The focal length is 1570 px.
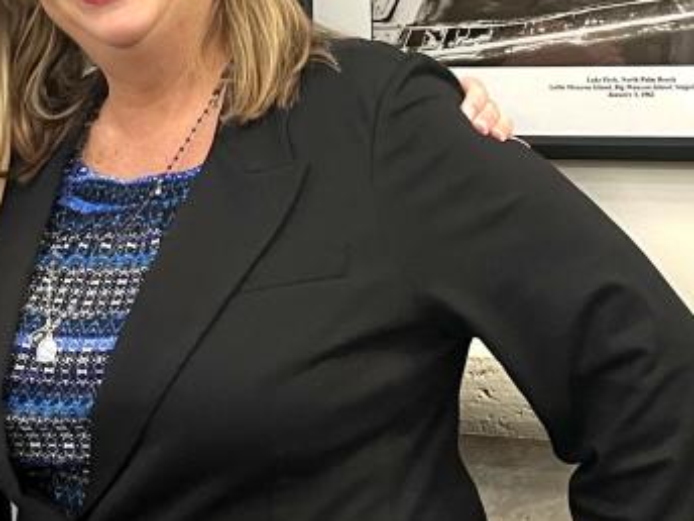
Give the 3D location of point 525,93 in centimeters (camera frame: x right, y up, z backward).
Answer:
(20, 19, -181)

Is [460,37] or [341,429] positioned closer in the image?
[341,429]

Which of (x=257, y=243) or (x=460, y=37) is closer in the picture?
(x=257, y=243)

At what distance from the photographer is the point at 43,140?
63.7 inches

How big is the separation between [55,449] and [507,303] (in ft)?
1.45

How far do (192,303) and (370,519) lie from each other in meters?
0.25

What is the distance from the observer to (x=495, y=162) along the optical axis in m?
1.40

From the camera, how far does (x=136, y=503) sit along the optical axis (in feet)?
4.62

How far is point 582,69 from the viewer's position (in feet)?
5.87

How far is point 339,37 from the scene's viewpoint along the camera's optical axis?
5.18ft

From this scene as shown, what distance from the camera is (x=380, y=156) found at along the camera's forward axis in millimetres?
1422

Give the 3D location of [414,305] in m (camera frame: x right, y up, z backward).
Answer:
(0.06, -0.04, -1.40)

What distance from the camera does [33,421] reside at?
146cm

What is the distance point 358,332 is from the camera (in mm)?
1389

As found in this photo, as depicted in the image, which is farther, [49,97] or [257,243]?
[49,97]

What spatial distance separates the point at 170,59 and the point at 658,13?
567 mm

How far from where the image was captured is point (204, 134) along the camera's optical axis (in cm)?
151

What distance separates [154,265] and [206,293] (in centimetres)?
7

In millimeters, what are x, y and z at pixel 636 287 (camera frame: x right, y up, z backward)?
(242, -23, -1377)

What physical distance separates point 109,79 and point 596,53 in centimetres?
56

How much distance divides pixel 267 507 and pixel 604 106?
66 centimetres
